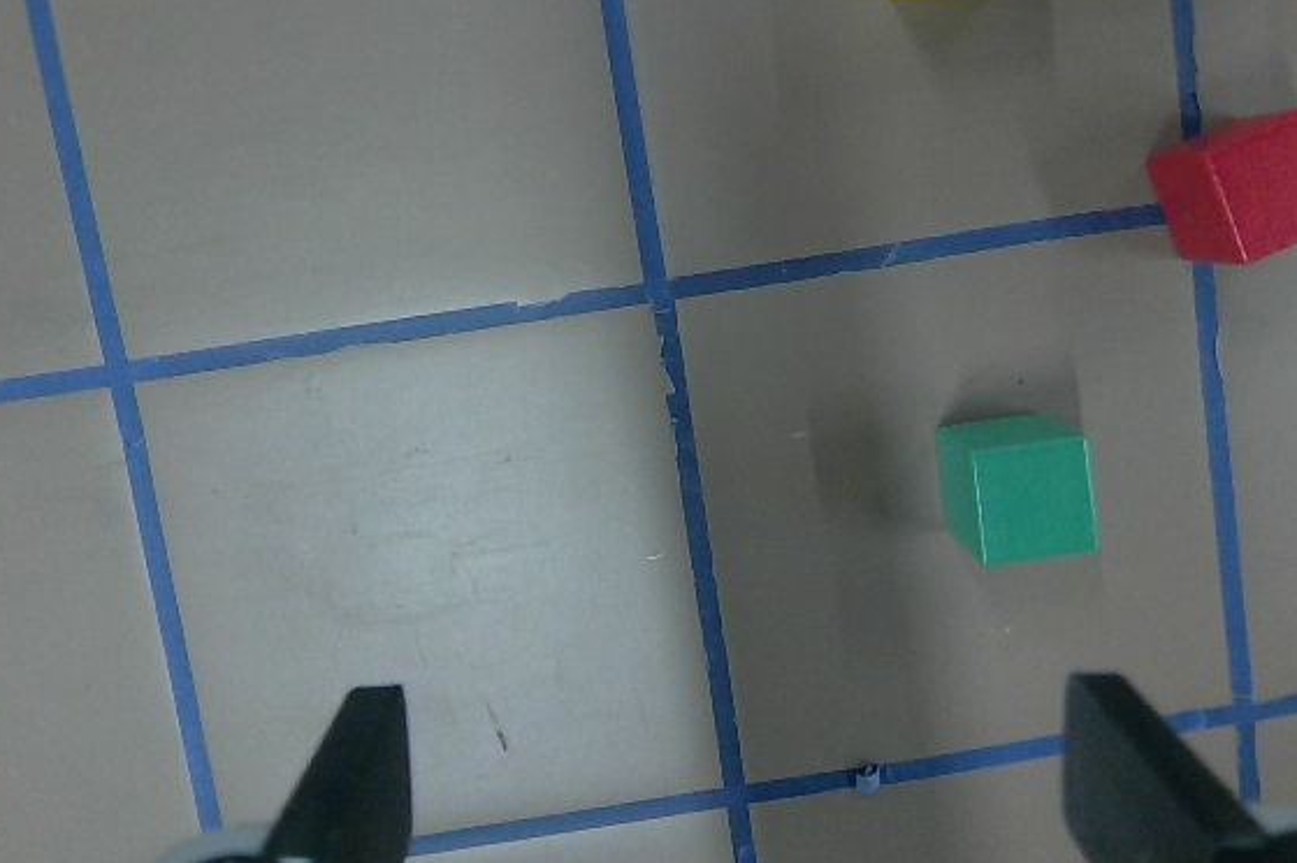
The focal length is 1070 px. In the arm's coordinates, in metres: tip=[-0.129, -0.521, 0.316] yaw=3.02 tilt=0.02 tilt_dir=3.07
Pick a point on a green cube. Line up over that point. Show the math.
Green cube: pixel (1017, 474)
Where the gripper would land: (658, 371)
Error right in the image ≈ 0.147 m
Error up in the image ≈ -0.038 m
Image right, in the arm's axes = (cos(yaw), sin(yaw)) = (cos(3.02), sin(3.02)) = (-0.993, 0.121)
Image up, in the arm's axes = (-sin(yaw), cos(yaw)) = (-0.121, -0.993)
Move = error right × image right + error up × image up = 0.147 × (-0.993, 0.121) + (-0.038) × (-0.121, -0.993) = (-0.141, 0.056) m
Goal = tip + move = (-0.129, -0.521) + (-0.141, 0.056) = (-0.270, -0.465) m
Length of the move = √((-0.141)² + 0.056²) = 0.152 m
Lined up to begin with (within 0.02 m)? 0.152 ≥ 0.02, so no
